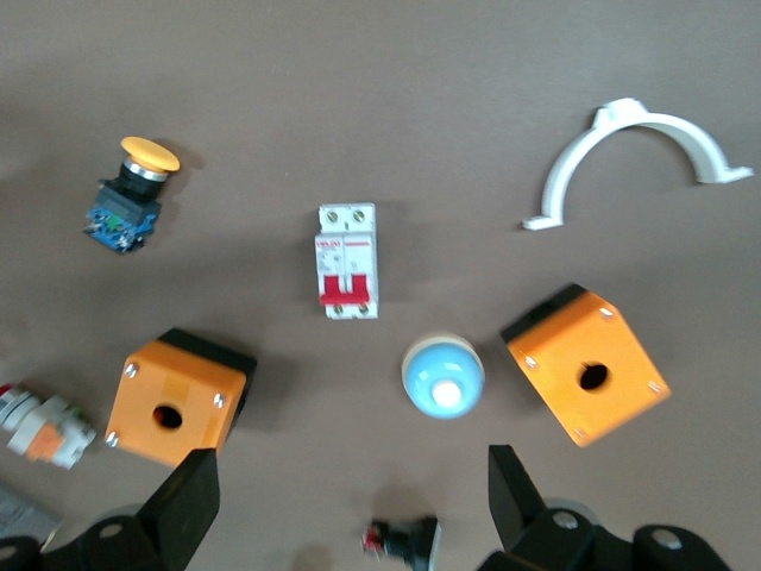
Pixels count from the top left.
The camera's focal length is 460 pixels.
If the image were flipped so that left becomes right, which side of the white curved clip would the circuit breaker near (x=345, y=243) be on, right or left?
right

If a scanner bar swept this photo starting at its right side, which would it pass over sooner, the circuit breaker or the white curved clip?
the white curved clip

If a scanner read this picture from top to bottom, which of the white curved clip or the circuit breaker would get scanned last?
the circuit breaker

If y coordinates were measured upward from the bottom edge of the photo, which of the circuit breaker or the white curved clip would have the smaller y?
the circuit breaker

